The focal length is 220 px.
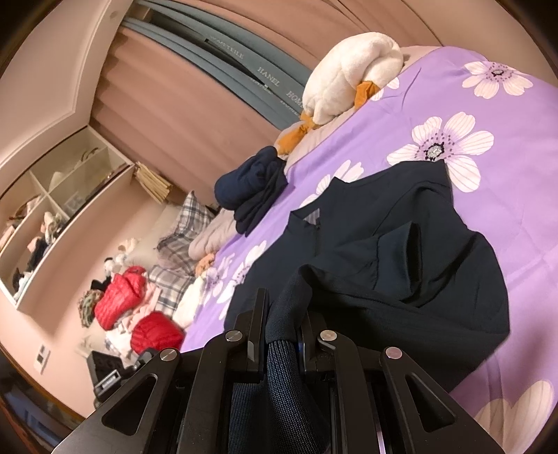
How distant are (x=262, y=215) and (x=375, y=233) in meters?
0.571

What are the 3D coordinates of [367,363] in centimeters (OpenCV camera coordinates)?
(3.1, 4.4, 6.2)

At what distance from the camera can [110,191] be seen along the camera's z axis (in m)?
1.356

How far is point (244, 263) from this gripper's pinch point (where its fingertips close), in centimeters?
56.8

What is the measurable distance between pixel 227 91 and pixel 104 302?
146.6 cm

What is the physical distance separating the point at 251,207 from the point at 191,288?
1.502 ft

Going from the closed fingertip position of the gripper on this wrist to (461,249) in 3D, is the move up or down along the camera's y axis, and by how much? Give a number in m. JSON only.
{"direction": "up", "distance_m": 0.027}

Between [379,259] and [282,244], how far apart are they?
12.54 inches

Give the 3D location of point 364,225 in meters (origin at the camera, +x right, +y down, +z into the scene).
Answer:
(0.120, -0.020, 0.282)

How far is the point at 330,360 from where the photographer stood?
0.222 feet

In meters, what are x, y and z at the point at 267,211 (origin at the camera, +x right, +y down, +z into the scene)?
(-0.039, -0.100, 0.784)

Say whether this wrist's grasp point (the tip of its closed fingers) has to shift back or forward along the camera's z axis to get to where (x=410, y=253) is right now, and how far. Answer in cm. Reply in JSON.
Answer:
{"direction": "forward", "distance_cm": 6.1}

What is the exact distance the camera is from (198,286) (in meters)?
0.845

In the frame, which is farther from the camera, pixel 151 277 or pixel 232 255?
pixel 151 277

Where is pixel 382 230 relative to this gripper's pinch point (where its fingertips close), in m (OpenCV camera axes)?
(0.132, -0.047, 0.122)

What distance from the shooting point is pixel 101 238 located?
4.297 ft

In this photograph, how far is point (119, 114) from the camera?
1231 millimetres

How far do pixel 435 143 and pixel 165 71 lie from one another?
5.364ft

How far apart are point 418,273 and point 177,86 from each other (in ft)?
5.440

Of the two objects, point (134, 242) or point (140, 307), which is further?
point (134, 242)

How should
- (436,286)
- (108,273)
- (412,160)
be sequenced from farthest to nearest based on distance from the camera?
(108,273) → (412,160) → (436,286)

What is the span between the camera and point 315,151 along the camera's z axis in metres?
0.654

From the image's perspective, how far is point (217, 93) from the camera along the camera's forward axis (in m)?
1.131

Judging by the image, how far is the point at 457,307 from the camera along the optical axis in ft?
0.443

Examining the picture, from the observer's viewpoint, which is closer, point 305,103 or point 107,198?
point 305,103

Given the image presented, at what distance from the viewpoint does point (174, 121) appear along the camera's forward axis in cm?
129.6

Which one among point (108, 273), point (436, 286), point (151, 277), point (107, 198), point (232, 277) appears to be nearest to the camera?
point (436, 286)
